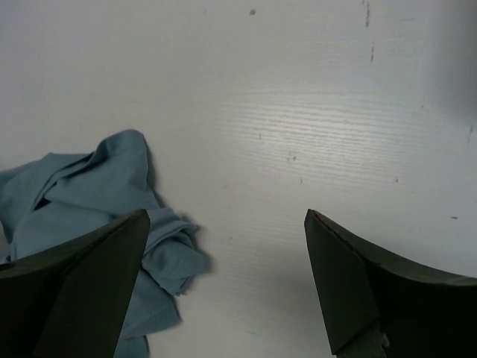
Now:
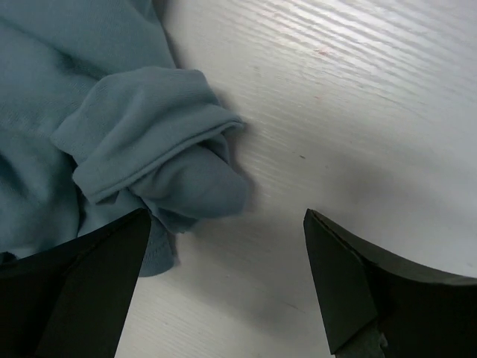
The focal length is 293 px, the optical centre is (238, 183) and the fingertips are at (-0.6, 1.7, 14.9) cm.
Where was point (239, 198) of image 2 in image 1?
[198, 263]
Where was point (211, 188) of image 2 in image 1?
[180, 259]
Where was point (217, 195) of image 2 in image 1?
[184, 262]
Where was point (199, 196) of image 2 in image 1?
[175, 265]
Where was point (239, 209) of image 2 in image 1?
[201, 270]
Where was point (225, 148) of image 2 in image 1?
[187, 240]
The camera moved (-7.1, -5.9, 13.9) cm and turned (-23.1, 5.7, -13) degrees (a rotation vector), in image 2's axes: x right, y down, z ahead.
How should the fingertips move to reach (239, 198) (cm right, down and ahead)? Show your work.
Same point in image 1: (198, 263)
Lens distortion: small
Corrected for the turn = (198, 263) rotated by (23.1, -5.7, 13) degrees = (165, 130)
Parallax in x = 165 - 239 = -74 px
Pixels from centre = 165 - 238 = -73 px
Depth = (focal length · move right - pixels from centre · move ahead) / parallax = (293 · (-7.1) - (-73) · 13.9) / (-74) = (-2080.3 - (-1014.7)) / (-74) = -1065.6 / (-74) = 14.4 cm
Right of the camera = (x - centre x) · depth / focal length = (239 - 238) · 14.4 / 293 = 0.0 cm
Down from the camera = (y - centre y) · depth / focal length = (198 - 183) · 14.4 / 293 = 0.7 cm
From the fingertips = (right, down, depth) - fingertips = (0.0, 0.7, 14.4) - (-0.6, 1.7, 14.9) = (0.6, -1.0, -0.5) cm
Would the fingertips close on that exact spot? yes
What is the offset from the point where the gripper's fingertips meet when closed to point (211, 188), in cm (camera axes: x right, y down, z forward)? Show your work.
Same point in image 1: (180, 259)
Lens distortion: small
Corrected for the turn = (180, 259) rotated by (23.1, -5.7, 13) degrees = (147, 122)
Parallax in y = 122 - 188 = -66 px
Pixels from centre = 122 - 183 = -61 px
Depth = (focal length · move down - pixels from centre · move ahead) / parallax = (293 · (-5.9) - (-61) · 13.9) / (-66) = (-1728.7 - (-847.9)) / (-66) = -880.8 / (-66) = 13.3 cm
Right of the camera = (x - centre x) · depth / focal length = (211 - 238) · 13.3 / 293 = -1.2 cm
Down from the camera = (y - centre y) · depth / focal length = (188 - 183) · 13.3 / 293 = 0.2 cm
From the fingertips = (right, down, depth) - fingertips = (-1.2, 0.2, 13.3) - (-0.6, 1.7, 14.9) = (-0.6, -1.5, -1.6) cm
Would the fingertips close on that exact spot? no
